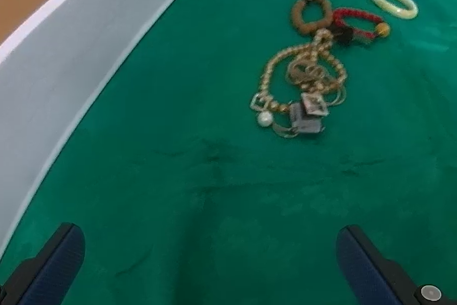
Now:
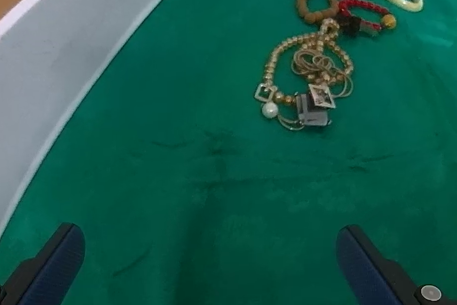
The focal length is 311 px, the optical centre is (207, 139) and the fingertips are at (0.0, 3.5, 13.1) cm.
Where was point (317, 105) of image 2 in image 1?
[310, 113]
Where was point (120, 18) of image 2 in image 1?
[122, 32]
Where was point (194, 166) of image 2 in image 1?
[192, 173]
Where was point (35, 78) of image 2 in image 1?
[43, 90]
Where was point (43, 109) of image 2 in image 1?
[50, 119]
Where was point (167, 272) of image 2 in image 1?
[166, 272]
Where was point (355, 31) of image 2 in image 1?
[349, 40]
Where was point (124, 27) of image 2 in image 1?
[126, 41]
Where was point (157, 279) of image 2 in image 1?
[157, 279]
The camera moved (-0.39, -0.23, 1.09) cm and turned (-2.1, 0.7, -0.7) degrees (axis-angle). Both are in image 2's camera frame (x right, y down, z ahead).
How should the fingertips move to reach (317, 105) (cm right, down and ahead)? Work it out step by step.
In image 1: (310, 113)
Lens distortion: too large to triangulate
Depth ≈ 21.0 cm
Right of the camera ≈ 7.9 cm
Down from the camera ≈ -2.4 cm
Offset = (right, down, depth) - fingertips = (7.9, -2.4, 21.0) - (0.0, 3.5, 13.1) = (7.9, -5.9, 7.9) cm
If I closed now, would that point be between the fingertips? no
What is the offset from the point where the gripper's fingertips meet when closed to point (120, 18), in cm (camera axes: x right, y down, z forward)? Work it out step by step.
In image 1: (122, 32)
Lens distortion: too large to triangulate
Depth ≈ 23.5 cm
Right of the camera ≈ -7.1 cm
Down from the camera ≈ -10.0 cm
Offset = (right, down, depth) - fingertips = (-7.1, -10.0, 23.5) - (0.0, 3.5, 13.1) = (-7.1, -13.5, 10.4) cm
If I closed now, would that point be between the fingertips? no
